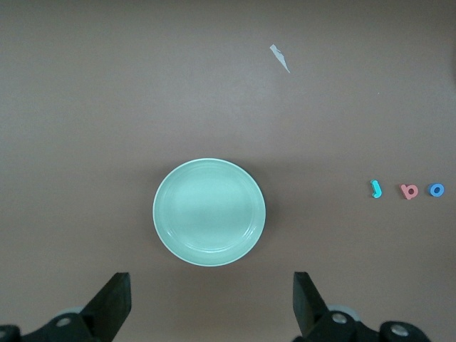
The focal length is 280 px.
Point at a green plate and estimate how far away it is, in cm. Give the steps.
Position in the image: (209, 209)
Edge pixels: (152, 212), (265, 212)
Span in the image = 265 - 152 = 113 px
Physical span ≈ 19.8 cm
Depth = focal length · physical span / span in the image = 280 · 19.8 / 113 = 49.1 cm
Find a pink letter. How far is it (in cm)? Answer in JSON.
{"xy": [409, 190], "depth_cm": 50.3}
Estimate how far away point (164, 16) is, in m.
0.454
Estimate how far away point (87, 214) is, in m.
0.512
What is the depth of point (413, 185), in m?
0.497
